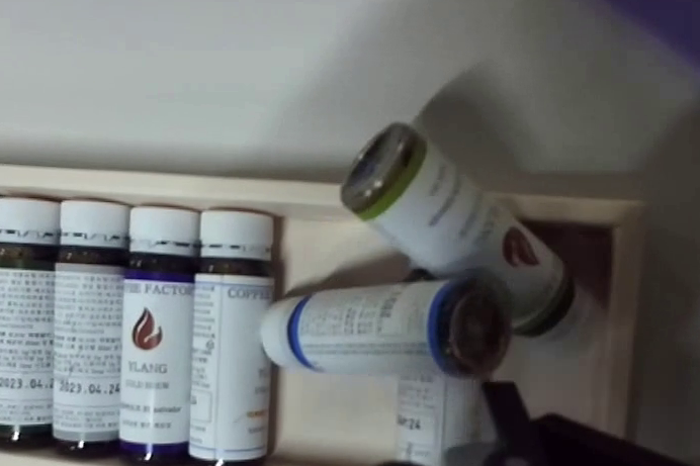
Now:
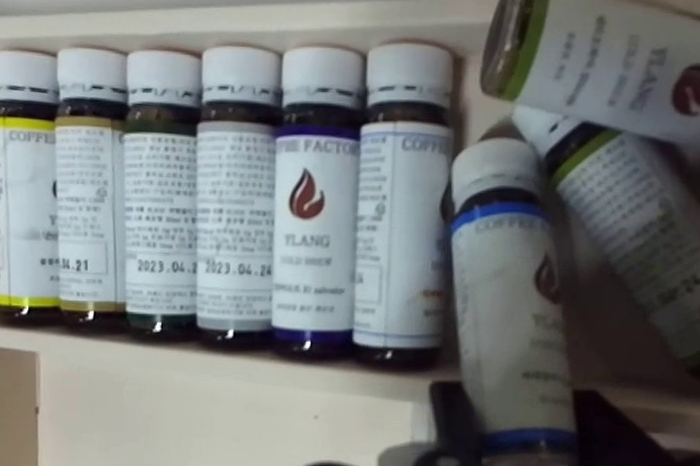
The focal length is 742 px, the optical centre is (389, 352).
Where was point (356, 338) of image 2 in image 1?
[191, 450]
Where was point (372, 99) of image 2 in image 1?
[204, 252]
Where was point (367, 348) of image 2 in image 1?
[200, 460]
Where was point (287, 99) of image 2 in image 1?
[134, 247]
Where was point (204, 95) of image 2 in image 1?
[62, 239]
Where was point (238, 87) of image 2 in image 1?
[91, 235]
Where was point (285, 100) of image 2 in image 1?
[132, 247]
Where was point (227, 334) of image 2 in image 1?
[78, 444]
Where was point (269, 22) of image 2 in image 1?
[119, 185]
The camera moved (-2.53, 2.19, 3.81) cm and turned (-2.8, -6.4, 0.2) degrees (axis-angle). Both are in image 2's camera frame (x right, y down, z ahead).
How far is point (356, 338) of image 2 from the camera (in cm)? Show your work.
Same point in image 1: (191, 450)
Lens distortion: small
Corrected for the turn = (191, 450) rotated by (2.8, 6.4, -0.2) degrees = (279, 412)
Shift in x = 279 - 356 = -77 px
Pixels from centre = 279 - 389 = -110 px
Depth = (focal length × move right - pixels from centre × move ahead) / shift = (742 × (-2.53) - (-110) × 3.81) / (-77) = (-1877.26 - (-419.1)) / (-77) = -1458.16 / (-77) = 18.9 cm
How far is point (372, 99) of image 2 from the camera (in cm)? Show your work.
Same point in image 1: (204, 252)
Lens distortion: small
Corrected for the turn = (204, 252) rotated by (2.8, 6.4, -0.2) degrees = (289, 218)
Shift in y = 218 - 99 = 119 px
Pixels from centre = 218 - 352 = -134 px
Depth = (focal length × move down - pixels from centre × move ahead) / shift = (742 × 2.19 - (-134) × 3.81) / 119 = (1624.98 - (-510.54)) / 119 = 2135.52 / 119 = 17.9 cm
